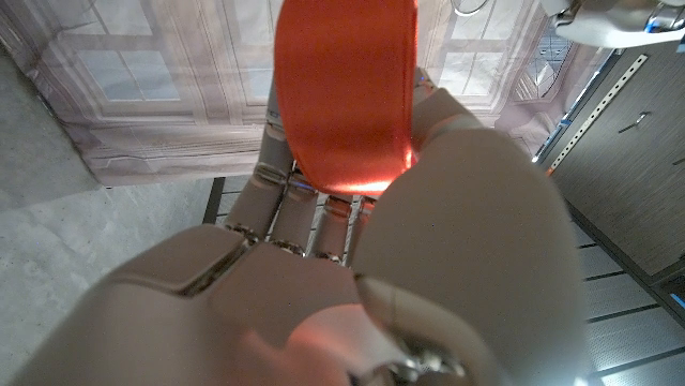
From the lens, the spot at <557, 92> is about 79.4 cm away.
Looking through the camera, the spot at <520, 24> is about 64.0 cm away.
The camera is separated from the spot at <153, 79> by 59.7 cm.
Measured from the camera, the spot at <329, 158> is 8.8 cm away.
The distance between the lens and the spot at <565, 134> is 182.9 cm.
The spot at <214, 102> sits 65.2 cm from the camera.
